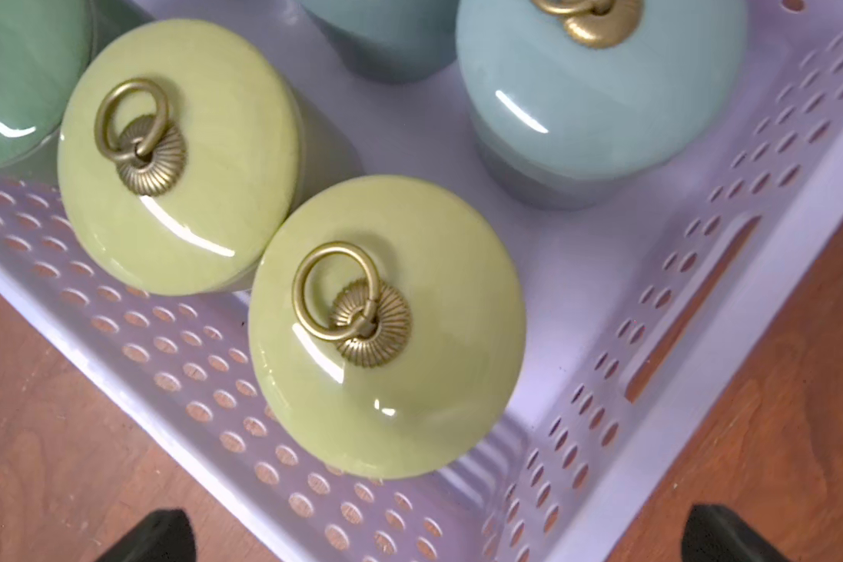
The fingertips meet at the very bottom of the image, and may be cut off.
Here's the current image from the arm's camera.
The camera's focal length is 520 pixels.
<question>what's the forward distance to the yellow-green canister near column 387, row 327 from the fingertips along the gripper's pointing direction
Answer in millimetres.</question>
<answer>44 millimetres</answer>
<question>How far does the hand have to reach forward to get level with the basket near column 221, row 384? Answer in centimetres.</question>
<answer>8.2 centimetres</answer>
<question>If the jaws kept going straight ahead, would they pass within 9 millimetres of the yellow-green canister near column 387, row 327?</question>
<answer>no</answer>
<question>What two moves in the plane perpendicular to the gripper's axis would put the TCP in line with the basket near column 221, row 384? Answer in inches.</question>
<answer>3.1 inches left, then 1.4 inches down</answer>
